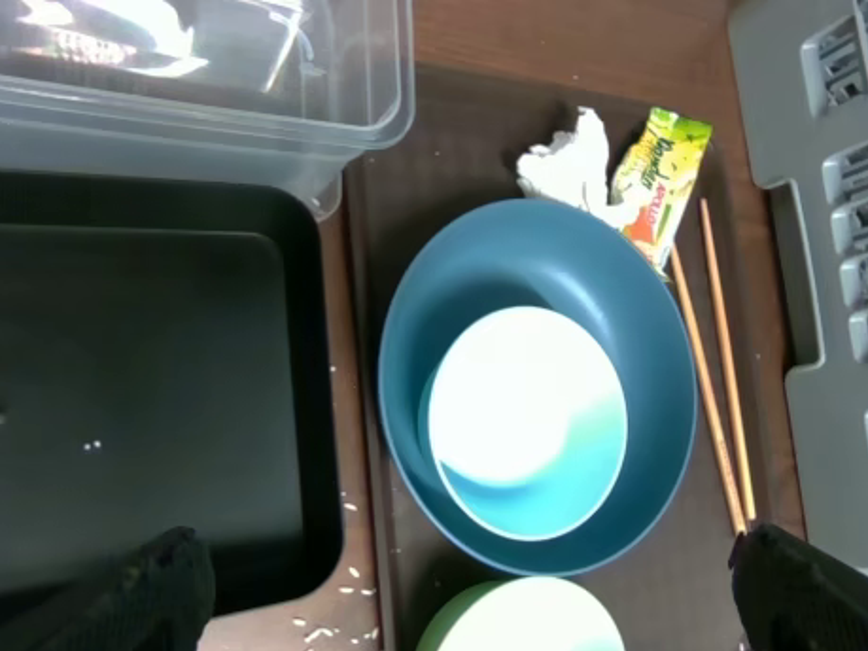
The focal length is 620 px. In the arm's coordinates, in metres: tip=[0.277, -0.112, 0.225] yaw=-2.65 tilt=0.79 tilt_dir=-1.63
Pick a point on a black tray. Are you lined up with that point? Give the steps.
Black tray: at (97, 377)
Going straight down, the gripper lands at: (242, 489)
Error right in the image ≈ -0.067 m
Error up in the image ≈ 0.049 m
Image right, in the arm's axes = (cos(yaw), sin(yaw)) = (cos(-2.65), sin(-2.65)) = (-0.882, -0.472)
Image up, in the arm's axes = (-sin(yaw), cos(yaw)) = (0.472, -0.882)
Move = error right × image right + error up × image up = -0.067 × (-0.882, -0.472) + 0.049 × (0.472, -0.882) = (0.082, -0.012) m
Target = tip + move = (0.277, -0.112) + (0.082, -0.012) = (0.359, -0.124) m
Distance to move = √(0.082² + (-0.012)²) = 0.083 m
Lined up (within 0.02 m)? 0.083 ≥ 0.02, so no
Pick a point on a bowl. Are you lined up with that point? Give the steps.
Bowl: at (526, 252)
Going straight down, the gripper lands at: (242, 489)
Error right in the image ≈ 0.147 m
Error up in the image ≈ 0.138 m
Image right, in the arm's axes = (cos(yaw), sin(yaw)) = (cos(-2.65), sin(-2.65)) = (-0.882, -0.472)
Image up, in the arm's axes = (-sin(yaw), cos(yaw)) = (0.472, -0.882)
Move = error right × image right + error up × image up = 0.147 × (-0.882, -0.472) + 0.138 × (0.472, -0.882) = (-0.065, -0.191) m
Target = tip + move = (0.277, -0.112) + (-0.065, -0.191) = (0.212, -0.303) m
Distance to move = √((-0.065)² + (-0.191)²) = 0.202 m
Lined up (within 0.02 m)? 0.202 ≥ 0.02, so no
